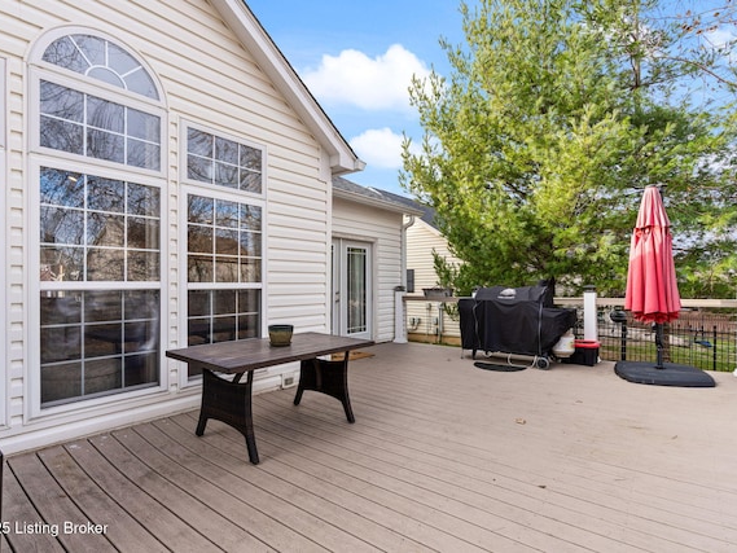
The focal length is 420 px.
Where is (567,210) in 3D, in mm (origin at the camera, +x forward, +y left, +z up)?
(6480, -3123, 1033)

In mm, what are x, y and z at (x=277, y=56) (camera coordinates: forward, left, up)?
(4325, 931, 2266)

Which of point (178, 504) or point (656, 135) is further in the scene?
point (656, 135)

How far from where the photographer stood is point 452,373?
5346 millimetres

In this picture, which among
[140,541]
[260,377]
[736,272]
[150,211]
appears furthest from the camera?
[736,272]

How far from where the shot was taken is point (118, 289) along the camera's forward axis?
3390mm

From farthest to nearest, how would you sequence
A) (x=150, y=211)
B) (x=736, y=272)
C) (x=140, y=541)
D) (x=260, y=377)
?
1. (x=736, y=272)
2. (x=260, y=377)
3. (x=150, y=211)
4. (x=140, y=541)

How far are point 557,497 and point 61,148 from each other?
4000 mm

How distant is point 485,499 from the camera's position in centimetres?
227

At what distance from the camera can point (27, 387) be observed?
9.52 ft

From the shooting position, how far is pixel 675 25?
640cm

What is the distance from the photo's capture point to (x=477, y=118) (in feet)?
24.0

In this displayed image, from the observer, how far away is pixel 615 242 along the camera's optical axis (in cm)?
689

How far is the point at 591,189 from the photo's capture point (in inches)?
256

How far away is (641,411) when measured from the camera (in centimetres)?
375

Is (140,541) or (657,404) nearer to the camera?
(140,541)

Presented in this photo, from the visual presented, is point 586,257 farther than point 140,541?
Yes

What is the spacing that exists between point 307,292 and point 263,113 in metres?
2.03

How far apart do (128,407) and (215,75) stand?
10.2ft

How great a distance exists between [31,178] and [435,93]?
6.74m

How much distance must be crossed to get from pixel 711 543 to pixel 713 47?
760 cm

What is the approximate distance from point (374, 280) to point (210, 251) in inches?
159

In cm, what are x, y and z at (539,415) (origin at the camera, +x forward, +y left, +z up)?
(369, -152, -123)
